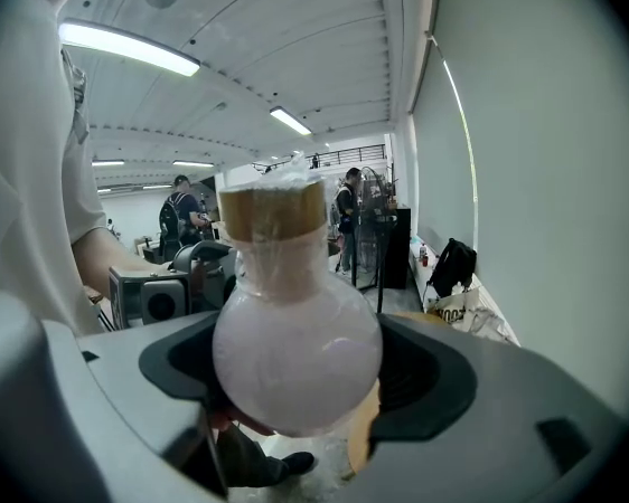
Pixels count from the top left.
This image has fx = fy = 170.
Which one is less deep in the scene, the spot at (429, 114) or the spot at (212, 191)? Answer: spot at (429, 114)
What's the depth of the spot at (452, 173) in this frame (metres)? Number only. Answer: 1.34
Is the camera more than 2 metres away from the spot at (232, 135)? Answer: yes
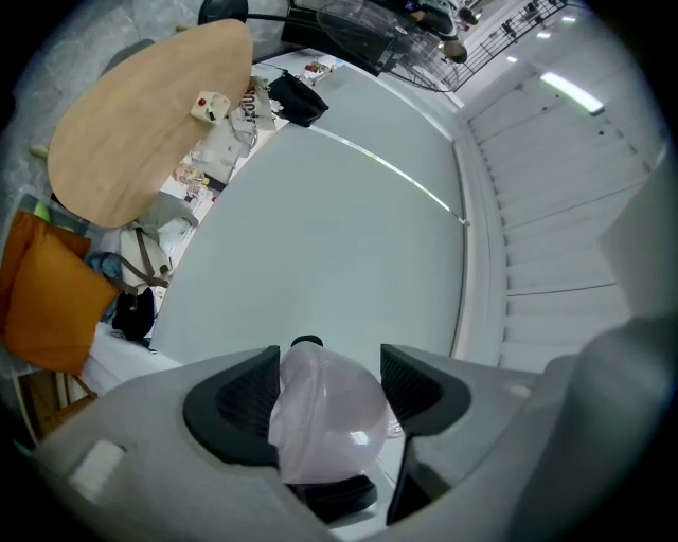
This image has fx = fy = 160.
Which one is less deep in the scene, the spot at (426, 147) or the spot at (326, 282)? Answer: spot at (326, 282)
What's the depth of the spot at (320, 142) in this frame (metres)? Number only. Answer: 1.06
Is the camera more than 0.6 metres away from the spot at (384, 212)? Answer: yes
